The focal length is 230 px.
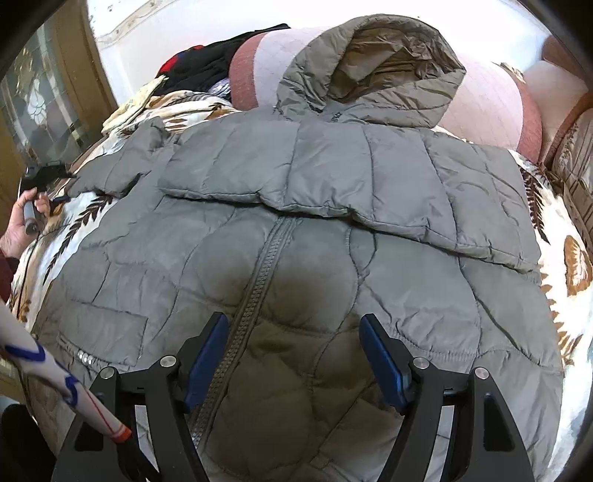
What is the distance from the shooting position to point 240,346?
12.4 centimetres

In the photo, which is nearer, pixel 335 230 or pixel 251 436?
pixel 251 436

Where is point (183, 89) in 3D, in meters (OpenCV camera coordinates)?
(-0.316, -0.480, 0.471)

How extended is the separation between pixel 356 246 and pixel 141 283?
0.548 feet

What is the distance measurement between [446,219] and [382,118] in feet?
0.69

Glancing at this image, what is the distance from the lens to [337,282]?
0.14 metres

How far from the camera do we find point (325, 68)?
25.3 cm

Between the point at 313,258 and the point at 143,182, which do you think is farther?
the point at 143,182

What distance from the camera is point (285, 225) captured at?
17.7 centimetres

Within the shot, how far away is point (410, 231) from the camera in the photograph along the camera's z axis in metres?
0.15

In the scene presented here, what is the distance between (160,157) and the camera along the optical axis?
25.9 centimetres

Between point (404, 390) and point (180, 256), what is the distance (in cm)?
17.0

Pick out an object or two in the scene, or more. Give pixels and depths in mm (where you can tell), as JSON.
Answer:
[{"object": "leaf-patterned blanket", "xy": [563, 237]}, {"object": "zip", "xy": [251, 296], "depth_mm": 143}, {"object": "grey quilted hooded jacket", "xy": [296, 230], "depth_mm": 172}, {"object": "hood", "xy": [370, 74], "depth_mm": 282}, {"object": "wooden glazed door", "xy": [44, 111]}]

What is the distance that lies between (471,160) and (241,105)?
50.2 cm

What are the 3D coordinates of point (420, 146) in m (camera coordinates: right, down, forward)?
(0.136, -0.118, 0.197)

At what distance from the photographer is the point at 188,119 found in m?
0.41

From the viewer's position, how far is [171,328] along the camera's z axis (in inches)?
5.06

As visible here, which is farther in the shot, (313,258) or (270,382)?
(313,258)
